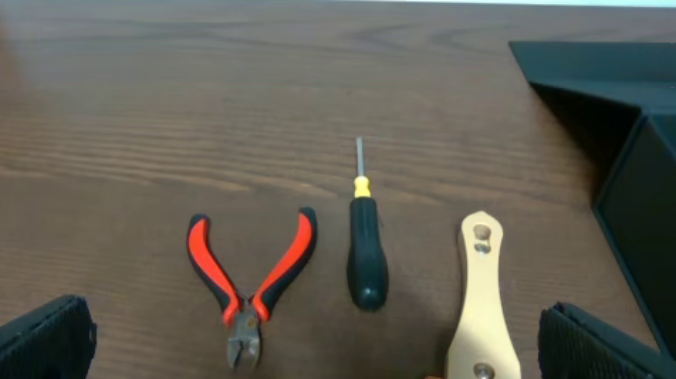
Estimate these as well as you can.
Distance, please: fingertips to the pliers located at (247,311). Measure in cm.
17.3 cm

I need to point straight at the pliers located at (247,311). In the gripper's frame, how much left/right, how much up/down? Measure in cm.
3.9 cm to the left / 11.5 cm down

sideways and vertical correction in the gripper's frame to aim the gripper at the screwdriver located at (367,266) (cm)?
2.8 cm to the right / 9.8 cm down

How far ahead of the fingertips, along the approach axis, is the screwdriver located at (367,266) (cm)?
14.1 cm

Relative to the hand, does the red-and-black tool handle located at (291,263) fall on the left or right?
left

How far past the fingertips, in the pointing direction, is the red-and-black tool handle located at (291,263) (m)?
0.153 m

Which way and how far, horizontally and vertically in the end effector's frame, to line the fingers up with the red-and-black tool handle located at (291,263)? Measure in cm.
1.6 cm to the left / 10.5 cm down

